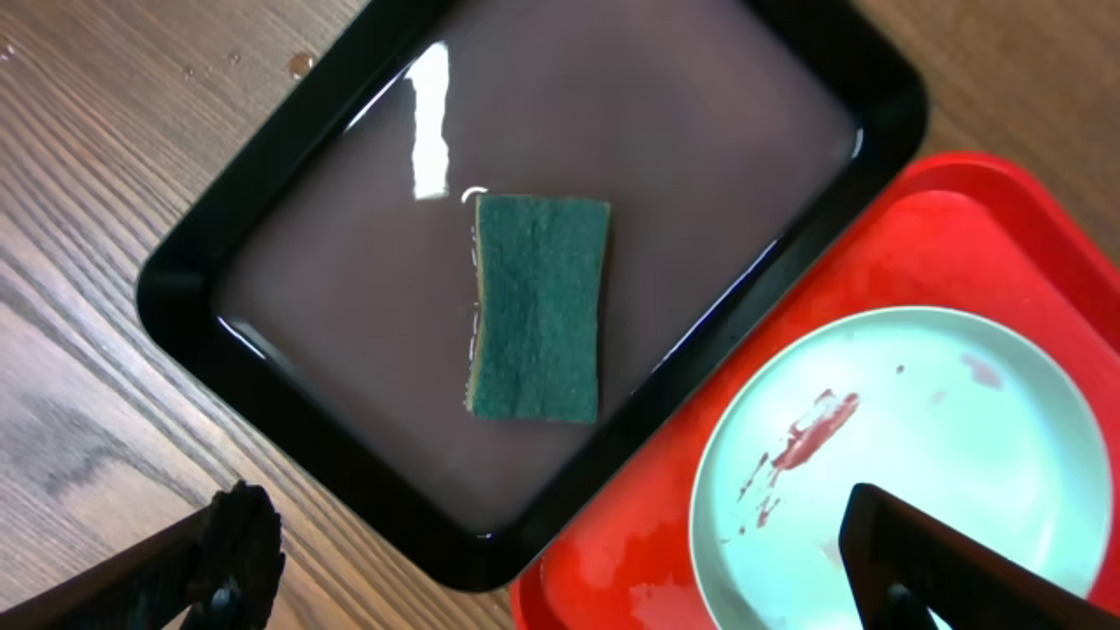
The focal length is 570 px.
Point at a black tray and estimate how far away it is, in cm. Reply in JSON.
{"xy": [853, 62], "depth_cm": 22.5}
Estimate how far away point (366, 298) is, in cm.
24.8
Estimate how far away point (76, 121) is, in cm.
24.1
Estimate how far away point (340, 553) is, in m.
0.261
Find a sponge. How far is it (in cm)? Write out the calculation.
Position in the image: (543, 235)
Opposite edges: (531, 418), (543, 198)
Apparent span = sqrt((543 - 531)^2 + (418 - 198)^2) = 220 px
True span ≈ 8.8 cm
Depth = focal length * true span / apparent span = 570 * 8.8 / 220 = 22.8 cm
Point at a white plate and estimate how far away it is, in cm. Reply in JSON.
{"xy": [938, 410], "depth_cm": 25.9}
